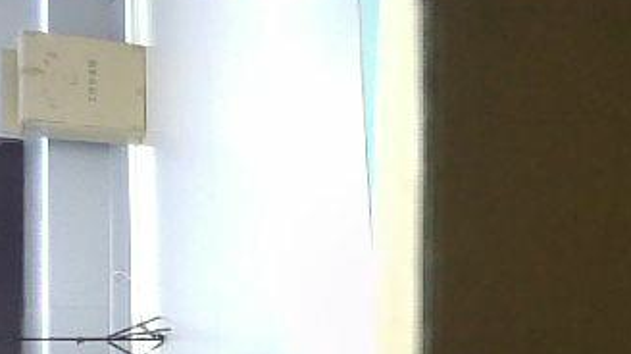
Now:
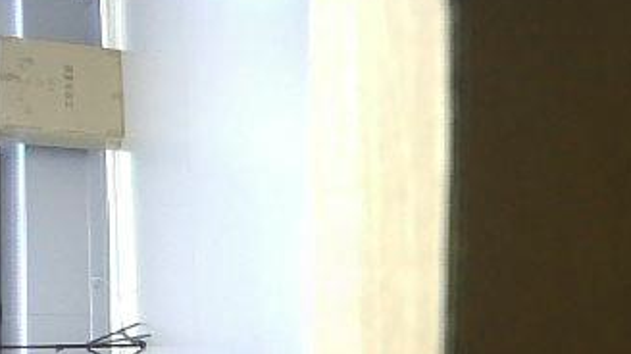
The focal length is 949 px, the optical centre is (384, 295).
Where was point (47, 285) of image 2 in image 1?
[68, 279]
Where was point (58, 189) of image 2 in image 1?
[80, 183]
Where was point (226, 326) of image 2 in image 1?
[245, 320]
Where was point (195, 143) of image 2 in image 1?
[217, 139]
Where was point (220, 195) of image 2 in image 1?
[241, 190]
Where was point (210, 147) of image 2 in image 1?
[232, 142]
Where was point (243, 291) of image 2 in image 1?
[263, 286]
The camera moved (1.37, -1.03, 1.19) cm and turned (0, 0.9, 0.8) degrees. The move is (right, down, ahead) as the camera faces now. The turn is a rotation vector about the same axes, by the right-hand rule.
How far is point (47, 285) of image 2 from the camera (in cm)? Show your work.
Match in image 1: (68, 279)
Lens distortion: small
With the camera's turn undone = (68, 279) rotated by (0, -0.9, -0.8) degrees = (51, 283)
Disparity in x = 51 - 47 = 4 px, too small to triangulate
Depth by eye ≈ 390.2 cm
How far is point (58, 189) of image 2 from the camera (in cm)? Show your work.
Match in image 1: (80, 183)
Lens distortion: small
With the camera's turn undone = (80, 183) rotated by (0, -0.9, -0.8) degrees = (62, 187)
Disparity in x = 62 - 58 = 4 px, too small to triangulate
Depth by eye ≈ 395.4 cm
